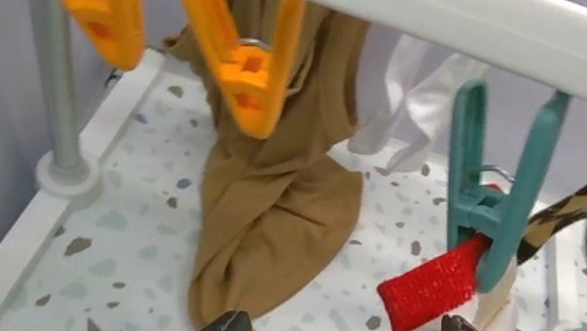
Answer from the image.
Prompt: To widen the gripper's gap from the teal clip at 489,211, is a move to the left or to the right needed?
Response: Left

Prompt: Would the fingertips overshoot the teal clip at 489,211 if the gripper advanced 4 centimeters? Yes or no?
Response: Yes

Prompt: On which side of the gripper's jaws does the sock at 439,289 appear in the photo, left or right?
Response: Right

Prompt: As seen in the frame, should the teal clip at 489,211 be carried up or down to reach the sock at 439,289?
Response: Down

